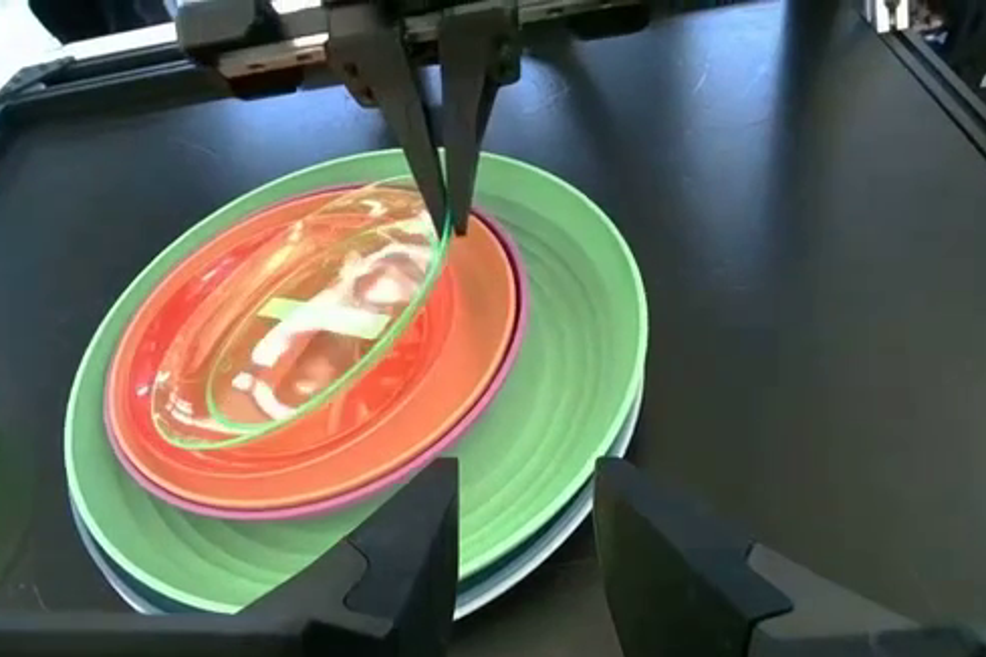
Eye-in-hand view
The distance from the fingertips to the orange plate at (138, 404) is 23.4 centimeters.
Measured along the approach axis, the fingertips are short of the translucent green dish at (317, 303) by 20.8 centimeters.
To be level with the green plate at (569, 323), the gripper must still advance 18.2 centimeters.
